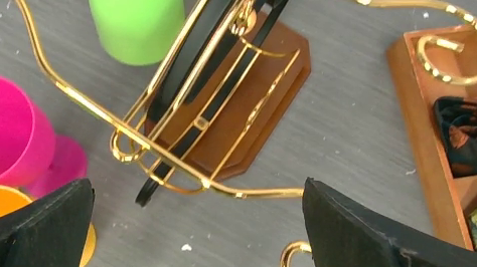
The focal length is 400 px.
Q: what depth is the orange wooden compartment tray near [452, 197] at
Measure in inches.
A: Roughly 15.9 inches.
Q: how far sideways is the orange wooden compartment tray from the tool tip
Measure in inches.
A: 10.2 inches right, approximately.
